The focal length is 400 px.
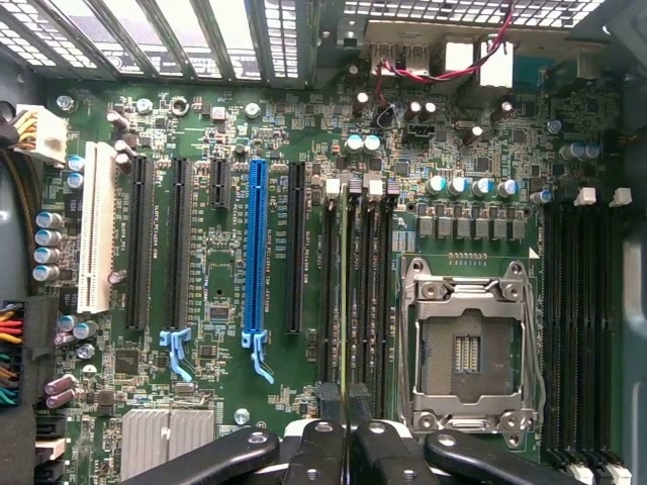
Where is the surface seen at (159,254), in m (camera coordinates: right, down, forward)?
(-0.088, 0.004, 0.213)

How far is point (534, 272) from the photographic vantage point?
22.4 centimetres

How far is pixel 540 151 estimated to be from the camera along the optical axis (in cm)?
22.7

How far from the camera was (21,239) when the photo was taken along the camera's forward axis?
20.5 centimetres

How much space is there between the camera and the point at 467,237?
8.72 inches

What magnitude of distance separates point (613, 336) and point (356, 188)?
16.9cm

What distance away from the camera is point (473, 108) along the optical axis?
225 millimetres

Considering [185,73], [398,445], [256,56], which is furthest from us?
[185,73]

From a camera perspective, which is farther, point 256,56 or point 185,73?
point 185,73

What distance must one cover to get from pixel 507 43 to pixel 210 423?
0.246m

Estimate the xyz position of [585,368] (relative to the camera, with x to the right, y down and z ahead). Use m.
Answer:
(0.146, 0.067, 0.218)

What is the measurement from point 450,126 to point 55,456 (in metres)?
0.272

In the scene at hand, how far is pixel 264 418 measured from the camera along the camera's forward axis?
0.698 ft

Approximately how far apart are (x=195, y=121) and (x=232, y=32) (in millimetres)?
59

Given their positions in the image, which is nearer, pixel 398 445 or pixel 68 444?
pixel 398 445

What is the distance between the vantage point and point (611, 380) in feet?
0.728

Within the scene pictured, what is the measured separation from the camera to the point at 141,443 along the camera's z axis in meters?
0.201
